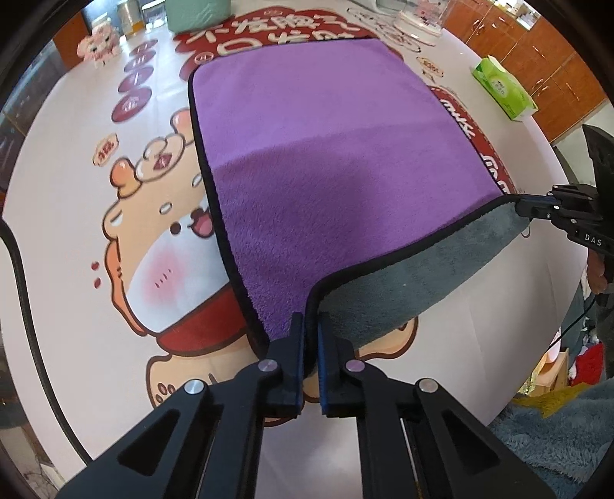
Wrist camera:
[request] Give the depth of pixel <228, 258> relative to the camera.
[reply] About 147 millimeters.
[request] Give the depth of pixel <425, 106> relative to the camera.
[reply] About 209 millimeters.
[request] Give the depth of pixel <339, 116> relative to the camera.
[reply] About 183 millimeters.
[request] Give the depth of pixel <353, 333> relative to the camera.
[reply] About 134 millimeters.
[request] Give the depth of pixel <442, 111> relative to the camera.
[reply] About 213 millimeters.
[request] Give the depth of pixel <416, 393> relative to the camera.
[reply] About 61 millimeters.
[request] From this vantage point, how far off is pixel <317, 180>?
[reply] About 165 millimeters.
